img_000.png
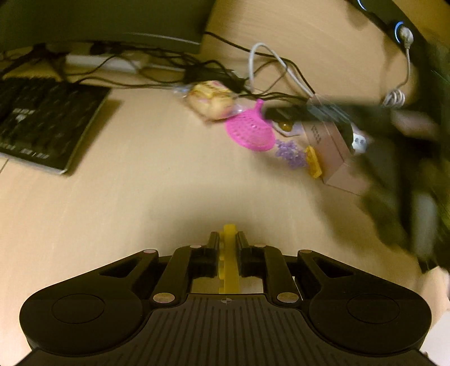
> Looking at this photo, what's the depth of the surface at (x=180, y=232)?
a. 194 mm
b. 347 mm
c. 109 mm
a
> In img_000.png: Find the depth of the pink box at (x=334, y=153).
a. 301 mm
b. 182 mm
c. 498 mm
a
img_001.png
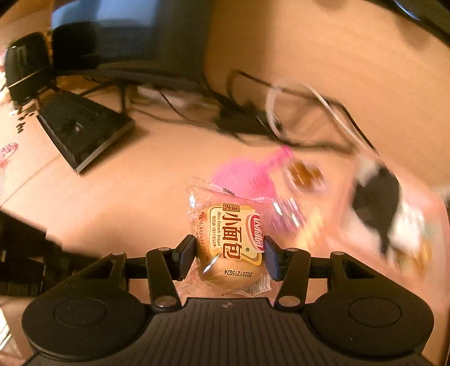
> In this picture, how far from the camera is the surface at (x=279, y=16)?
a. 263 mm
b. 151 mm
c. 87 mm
a
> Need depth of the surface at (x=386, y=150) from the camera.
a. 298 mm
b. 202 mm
a
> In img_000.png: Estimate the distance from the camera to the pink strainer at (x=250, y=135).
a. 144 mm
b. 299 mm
b
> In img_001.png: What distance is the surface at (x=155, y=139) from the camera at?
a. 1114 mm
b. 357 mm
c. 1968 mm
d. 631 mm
b
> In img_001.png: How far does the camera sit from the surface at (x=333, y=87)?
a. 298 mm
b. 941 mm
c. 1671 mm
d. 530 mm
a
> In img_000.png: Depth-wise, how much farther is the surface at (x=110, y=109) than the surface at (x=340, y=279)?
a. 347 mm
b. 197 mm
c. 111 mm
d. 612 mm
b
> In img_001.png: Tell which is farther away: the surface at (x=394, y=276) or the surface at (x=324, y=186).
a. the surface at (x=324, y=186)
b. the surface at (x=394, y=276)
a
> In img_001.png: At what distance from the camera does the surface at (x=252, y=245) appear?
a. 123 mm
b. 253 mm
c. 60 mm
a
